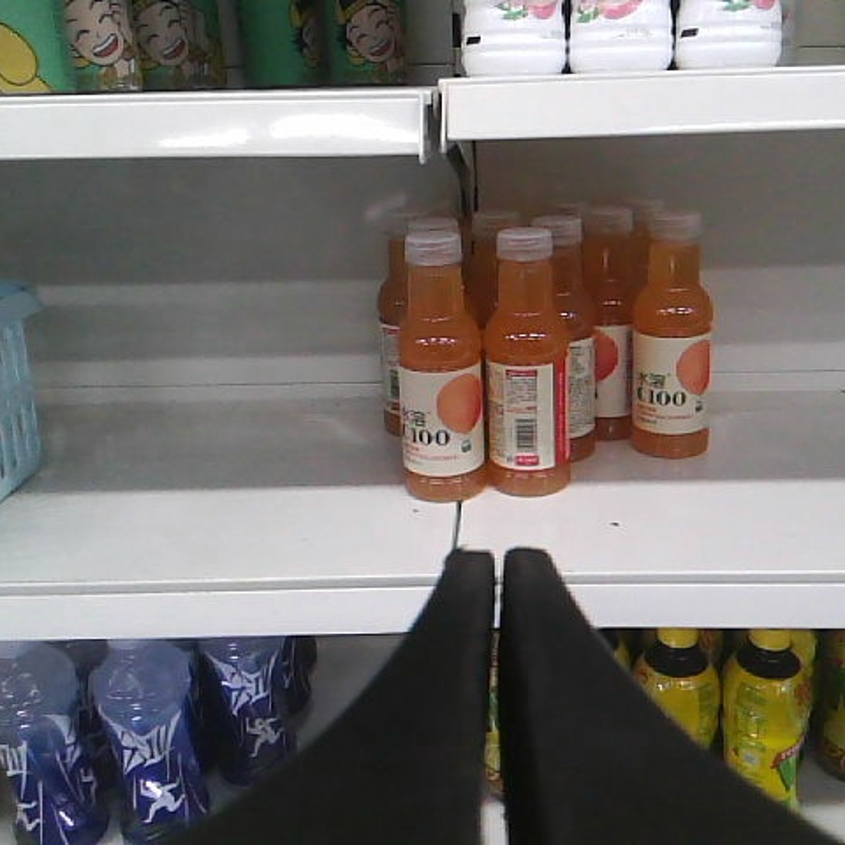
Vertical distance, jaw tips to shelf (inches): 9.4
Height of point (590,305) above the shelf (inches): 5.0
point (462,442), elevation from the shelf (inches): 1.8
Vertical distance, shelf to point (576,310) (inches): 5.0
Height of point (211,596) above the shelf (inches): 0.0
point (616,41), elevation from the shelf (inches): 12.5
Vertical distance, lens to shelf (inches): 12.2
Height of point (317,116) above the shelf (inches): 11.2
